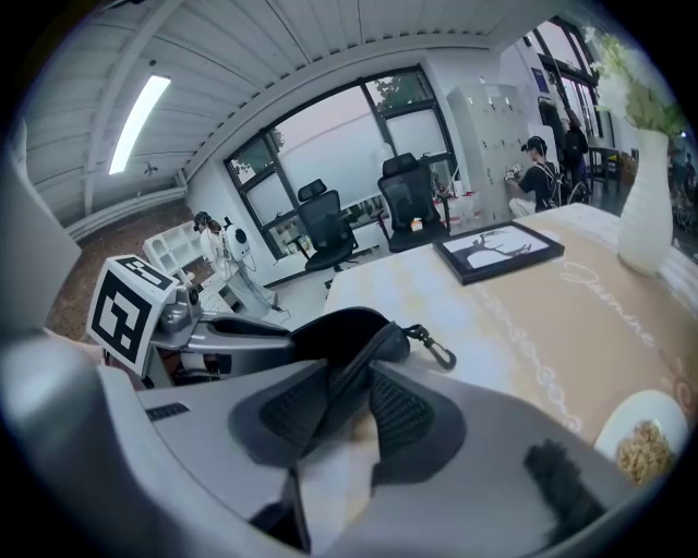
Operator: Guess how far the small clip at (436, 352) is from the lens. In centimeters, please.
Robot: 15
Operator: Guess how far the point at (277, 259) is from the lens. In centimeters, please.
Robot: 306
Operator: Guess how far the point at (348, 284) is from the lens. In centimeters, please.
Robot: 34
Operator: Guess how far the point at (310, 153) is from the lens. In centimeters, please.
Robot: 212
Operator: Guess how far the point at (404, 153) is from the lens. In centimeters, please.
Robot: 204
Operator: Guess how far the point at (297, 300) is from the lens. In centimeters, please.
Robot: 222
